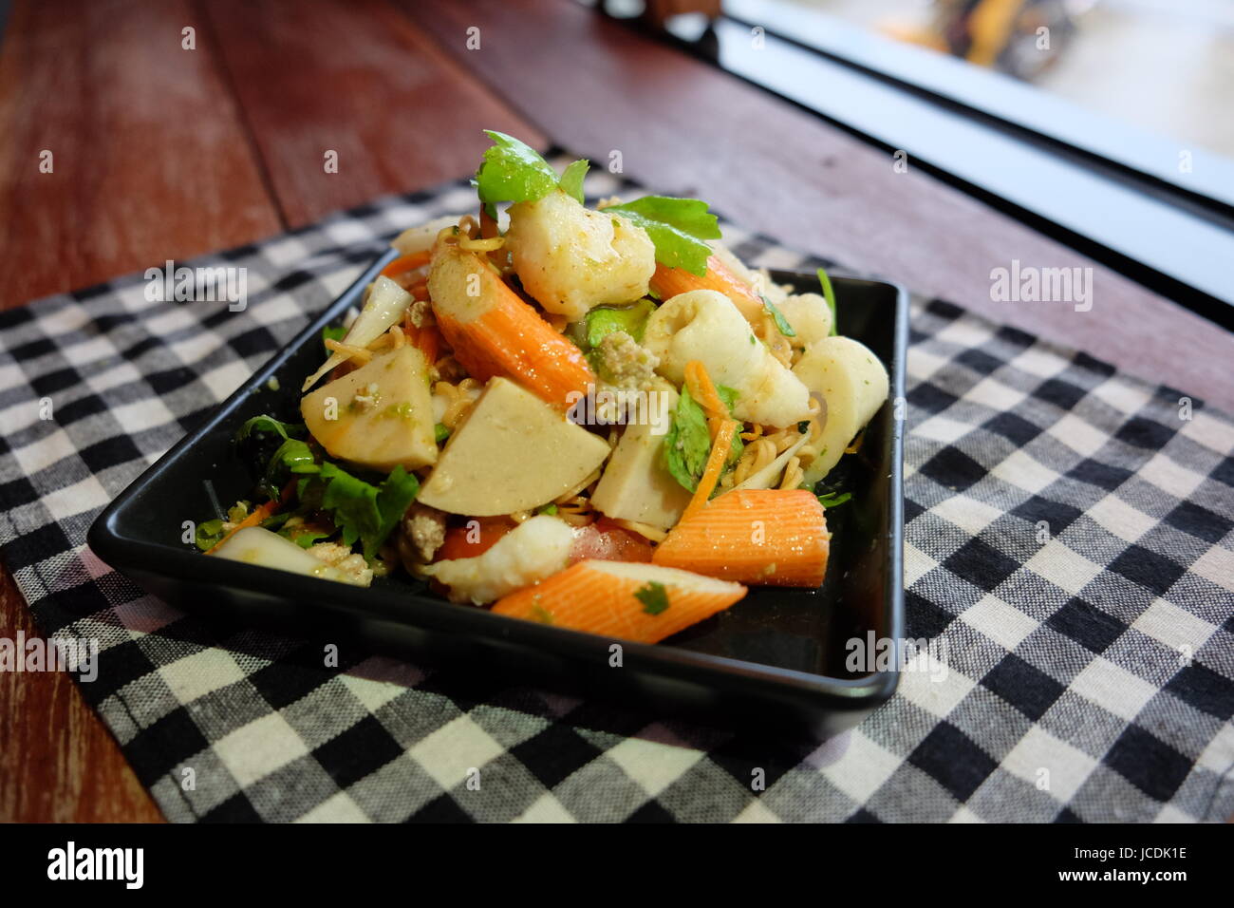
Before I do anything, I need to know how wide the seafood salad is.
Answer:
13.7 cm
Say how far the seafood salad at column 563, row 419 is from the white squid piece at column 507, row 561.
Answer:
3.3 cm
What is the depth value of the white squid piece at column 507, row 561?
Answer:
23.0 cm
Give me the depth of the green herb at column 363, row 504.
Answer:
24.3 cm
